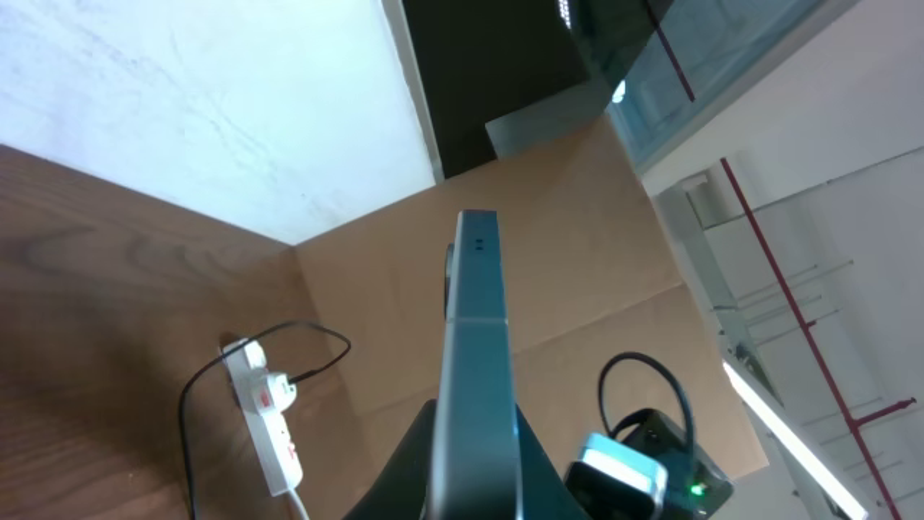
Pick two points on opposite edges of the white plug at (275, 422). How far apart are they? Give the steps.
Actual span ≈ 19.7 cm
Edge pixels: (249, 344), (297, 484)
Span in the image = √((297 − 249)² + (484 − 344)²) = 148 px
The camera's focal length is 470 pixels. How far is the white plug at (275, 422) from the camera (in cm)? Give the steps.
Distance = focal length × actual span ÷ span in the image = 470 × 19.7 ÷ 148 = 62.6 cm
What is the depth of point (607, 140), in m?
1.034
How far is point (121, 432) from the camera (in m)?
0.414
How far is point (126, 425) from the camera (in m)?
0.420
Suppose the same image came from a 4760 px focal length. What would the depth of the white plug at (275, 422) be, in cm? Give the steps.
Distance = focal length × actual span ÷ span in the image = 4760 × 19.7 ÷ 148 = 633.6 cm
